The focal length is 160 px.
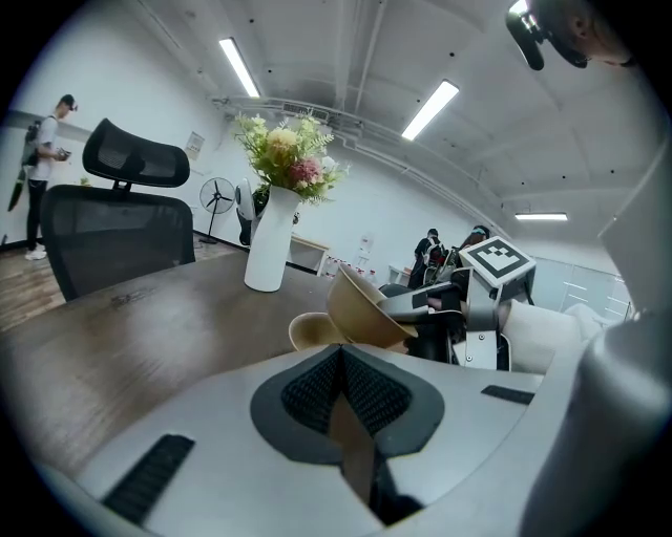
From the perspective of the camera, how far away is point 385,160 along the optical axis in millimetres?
2673

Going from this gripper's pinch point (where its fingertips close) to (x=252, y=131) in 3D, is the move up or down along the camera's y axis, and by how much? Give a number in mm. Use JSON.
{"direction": "up", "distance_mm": 309}

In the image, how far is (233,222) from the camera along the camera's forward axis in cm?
299.6

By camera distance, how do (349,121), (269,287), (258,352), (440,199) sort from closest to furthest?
1. (258,352)
2. (269,287)
3. (349,121)
4. (440,199)

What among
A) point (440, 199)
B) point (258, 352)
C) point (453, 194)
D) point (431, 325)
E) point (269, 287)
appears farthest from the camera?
point (440, 199)

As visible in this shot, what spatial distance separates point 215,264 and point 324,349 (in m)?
0.433

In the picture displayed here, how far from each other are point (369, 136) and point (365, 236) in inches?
82.03

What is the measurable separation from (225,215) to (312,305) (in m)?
3.716

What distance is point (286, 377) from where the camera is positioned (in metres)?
0.065

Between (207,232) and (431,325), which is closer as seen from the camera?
(431,325)

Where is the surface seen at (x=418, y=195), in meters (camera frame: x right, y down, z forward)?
(1.813, -1.597, 3.166)

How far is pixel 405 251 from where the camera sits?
3.349m

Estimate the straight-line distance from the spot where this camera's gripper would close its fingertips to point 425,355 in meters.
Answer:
0.109

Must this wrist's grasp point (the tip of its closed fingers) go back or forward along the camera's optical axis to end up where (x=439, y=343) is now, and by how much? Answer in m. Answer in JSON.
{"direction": "forward", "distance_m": 0.039}

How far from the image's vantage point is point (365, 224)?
3210 mm

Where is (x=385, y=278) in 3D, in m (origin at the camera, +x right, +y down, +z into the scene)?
(1.065, 0.263, 3.406)

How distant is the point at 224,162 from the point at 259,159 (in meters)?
4.066

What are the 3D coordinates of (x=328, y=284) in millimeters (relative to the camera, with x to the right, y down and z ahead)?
(-33, 64, 553)

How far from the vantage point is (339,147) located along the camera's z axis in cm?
290.1

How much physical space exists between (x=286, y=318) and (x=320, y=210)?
3104 millimetres

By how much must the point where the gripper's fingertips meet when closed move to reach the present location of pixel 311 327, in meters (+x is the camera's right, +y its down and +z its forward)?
(-0.047, 0.038, 0.115)

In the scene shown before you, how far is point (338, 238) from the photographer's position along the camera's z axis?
321.7cm

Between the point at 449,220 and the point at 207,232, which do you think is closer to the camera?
the point at 207,232

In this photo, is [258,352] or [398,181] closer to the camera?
[258,352]

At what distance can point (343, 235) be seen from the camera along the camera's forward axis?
3.216 m

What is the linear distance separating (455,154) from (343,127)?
2450 millimetres

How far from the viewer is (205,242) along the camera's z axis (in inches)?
107.02
